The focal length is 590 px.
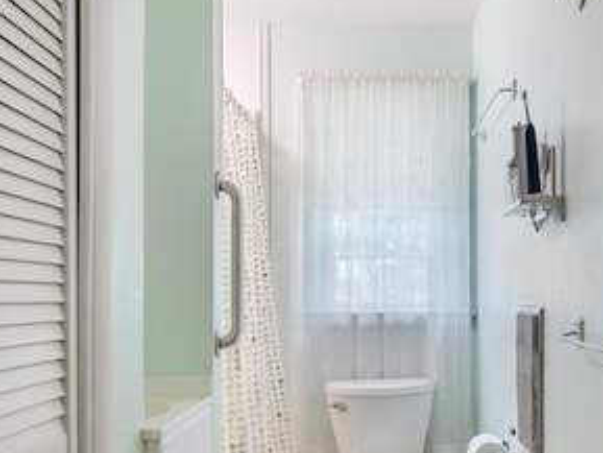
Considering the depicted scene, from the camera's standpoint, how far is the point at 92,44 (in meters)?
1.18

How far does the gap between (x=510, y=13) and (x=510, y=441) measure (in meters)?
1.48

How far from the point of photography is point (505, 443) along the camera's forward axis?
193 cm

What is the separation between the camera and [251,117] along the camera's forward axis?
2726 mm

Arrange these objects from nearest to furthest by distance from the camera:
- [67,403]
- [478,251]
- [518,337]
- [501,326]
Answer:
[67,403]
[518,337]
[501,326]
[478,251]

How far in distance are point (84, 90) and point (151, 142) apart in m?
0.81

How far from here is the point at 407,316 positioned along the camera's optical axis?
2.76 meters

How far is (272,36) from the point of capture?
3075 mm

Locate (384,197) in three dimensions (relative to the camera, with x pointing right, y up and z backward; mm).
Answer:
(413, 130, -2828)

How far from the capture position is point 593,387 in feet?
3.77

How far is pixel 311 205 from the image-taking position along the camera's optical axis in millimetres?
2872

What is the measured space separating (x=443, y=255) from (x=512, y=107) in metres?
0.93

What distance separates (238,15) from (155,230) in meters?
1.43

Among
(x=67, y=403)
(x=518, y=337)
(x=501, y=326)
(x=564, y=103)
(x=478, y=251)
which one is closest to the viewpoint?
(x=67, y=403)

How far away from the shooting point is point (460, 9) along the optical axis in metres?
2.79

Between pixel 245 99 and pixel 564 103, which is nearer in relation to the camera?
pixel 564 103

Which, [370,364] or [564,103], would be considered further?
[370,364]

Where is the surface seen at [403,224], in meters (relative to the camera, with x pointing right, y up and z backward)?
(0.50, 0.00, -2.81)

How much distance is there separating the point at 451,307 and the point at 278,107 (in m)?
1.30

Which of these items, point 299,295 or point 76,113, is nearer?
point 76,113

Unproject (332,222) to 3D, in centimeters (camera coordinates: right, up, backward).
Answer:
(16, 1, -285)

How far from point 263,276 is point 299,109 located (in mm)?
866

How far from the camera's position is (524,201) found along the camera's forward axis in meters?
1.48
